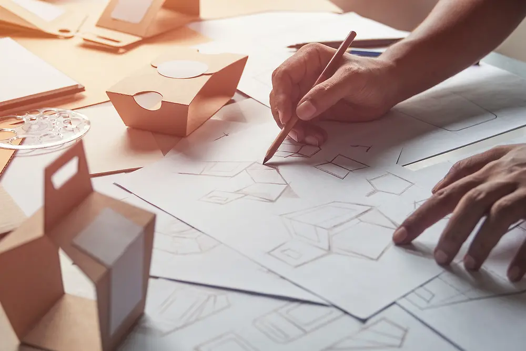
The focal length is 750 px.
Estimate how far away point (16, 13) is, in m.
0.822
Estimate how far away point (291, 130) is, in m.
0.644
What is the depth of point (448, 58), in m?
0.727
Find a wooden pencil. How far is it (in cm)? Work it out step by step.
Pixel: (320, 80)
Endpoints: (263, 163), (354, 31)
Size in pixels = sqrt((354 - 263)**2 + (163 - 31)**2) = 160 px
Actual size ~ 14.0 cm
Distance = focal length * actual size / size in pixels = 750 * 14.0 / 160 = 65.6 cm
